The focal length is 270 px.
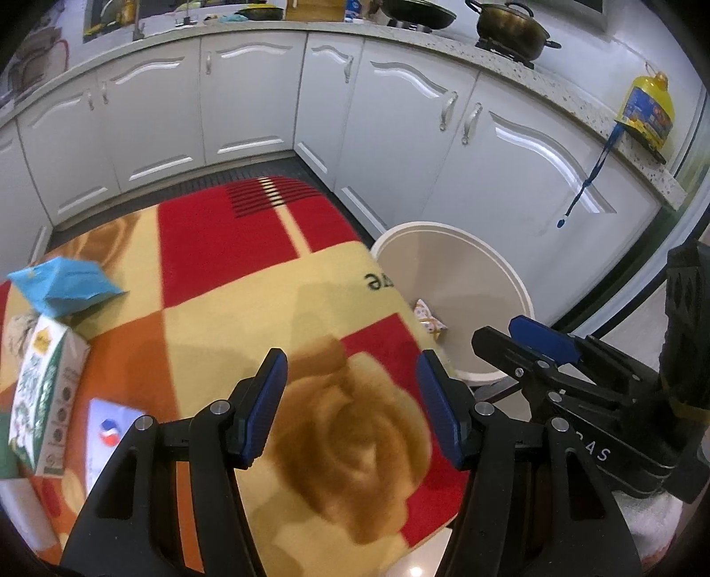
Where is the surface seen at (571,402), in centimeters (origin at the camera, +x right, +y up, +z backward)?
(8.8, -4.5, -7.6)

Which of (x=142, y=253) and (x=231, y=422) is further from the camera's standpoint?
(x=142, y=253)

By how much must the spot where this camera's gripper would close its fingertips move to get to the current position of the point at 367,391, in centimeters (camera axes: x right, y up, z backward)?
(1.1, -3.4, -4.7)

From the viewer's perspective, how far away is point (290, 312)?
20.3cm

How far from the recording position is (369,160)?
82.4 centimetres

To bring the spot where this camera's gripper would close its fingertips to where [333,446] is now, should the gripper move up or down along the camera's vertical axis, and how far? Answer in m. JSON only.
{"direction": "down", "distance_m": 0.062}

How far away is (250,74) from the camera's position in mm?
848

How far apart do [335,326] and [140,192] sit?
1358 mm

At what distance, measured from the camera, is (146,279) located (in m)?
0.19

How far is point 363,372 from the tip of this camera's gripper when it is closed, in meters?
0.06

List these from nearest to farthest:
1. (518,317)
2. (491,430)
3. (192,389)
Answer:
(491,430) < (192,389) < (518,317)

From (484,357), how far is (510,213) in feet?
1.56

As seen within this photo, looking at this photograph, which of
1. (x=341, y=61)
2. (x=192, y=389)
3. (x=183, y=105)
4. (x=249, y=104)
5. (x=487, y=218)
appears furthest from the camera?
(x=249, y=104)

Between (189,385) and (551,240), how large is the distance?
0.59 meters

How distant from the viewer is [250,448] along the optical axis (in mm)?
66

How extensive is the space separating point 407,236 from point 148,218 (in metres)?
0.36

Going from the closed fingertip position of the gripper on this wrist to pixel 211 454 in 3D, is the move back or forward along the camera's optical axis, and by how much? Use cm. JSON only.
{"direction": "back", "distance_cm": 7.4}

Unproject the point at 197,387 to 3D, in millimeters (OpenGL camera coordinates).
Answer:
(-103, -65, -154)

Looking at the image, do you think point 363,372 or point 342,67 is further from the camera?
point 342,67

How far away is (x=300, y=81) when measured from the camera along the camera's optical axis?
0.99 m

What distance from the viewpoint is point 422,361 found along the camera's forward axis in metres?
0.11

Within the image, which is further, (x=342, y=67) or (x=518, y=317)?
(x=342, y=67)

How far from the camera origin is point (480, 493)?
45 mm

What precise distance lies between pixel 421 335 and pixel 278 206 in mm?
194

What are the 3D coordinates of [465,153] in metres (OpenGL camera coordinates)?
(0.259, 0.312, -0.526)

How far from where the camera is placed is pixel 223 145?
107.1 cm

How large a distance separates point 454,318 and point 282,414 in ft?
1.49
